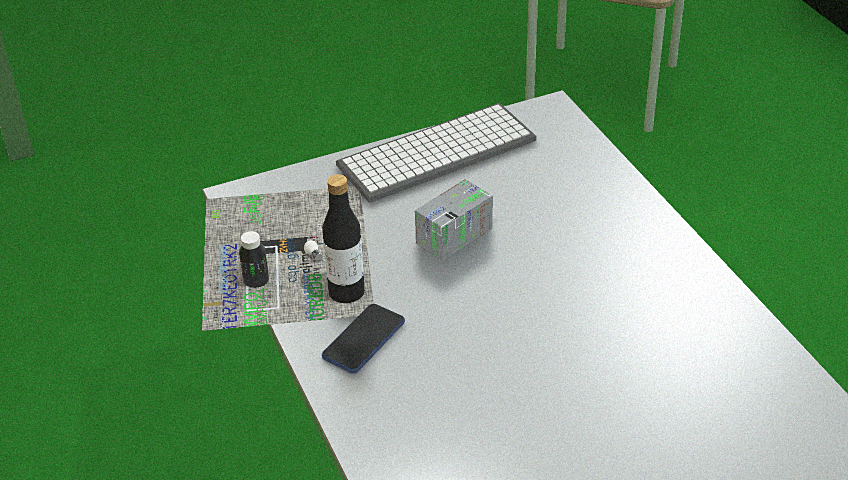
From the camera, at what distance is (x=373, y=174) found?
2.340 meters

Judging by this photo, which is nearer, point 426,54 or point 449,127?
point 449,127

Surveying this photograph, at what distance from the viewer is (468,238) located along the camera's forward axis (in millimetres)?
2203

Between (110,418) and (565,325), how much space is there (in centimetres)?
148.8

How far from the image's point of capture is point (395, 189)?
7.604 ft

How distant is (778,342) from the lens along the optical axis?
79.35 inches

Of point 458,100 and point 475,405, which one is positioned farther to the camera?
point 458,100

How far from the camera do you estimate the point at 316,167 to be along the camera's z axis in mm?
2389

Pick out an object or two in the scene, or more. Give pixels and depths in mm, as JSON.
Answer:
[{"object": "phone", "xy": [363, 338], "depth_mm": 2032}, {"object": "keyboard", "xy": [434, 151], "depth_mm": 2389}]

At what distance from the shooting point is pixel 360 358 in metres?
1.999

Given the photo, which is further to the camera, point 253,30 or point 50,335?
point 253,30

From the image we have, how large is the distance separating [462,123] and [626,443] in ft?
2.673

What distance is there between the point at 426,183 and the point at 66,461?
4.114 feet

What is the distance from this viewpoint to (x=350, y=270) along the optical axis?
2.063 metres

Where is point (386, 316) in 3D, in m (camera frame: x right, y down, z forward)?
(-0.060, 0.123, 2.069)

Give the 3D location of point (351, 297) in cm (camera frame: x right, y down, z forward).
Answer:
(-11.8, 9.4, 210.0)

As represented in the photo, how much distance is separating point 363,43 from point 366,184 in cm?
216.3

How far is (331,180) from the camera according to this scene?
1.979m
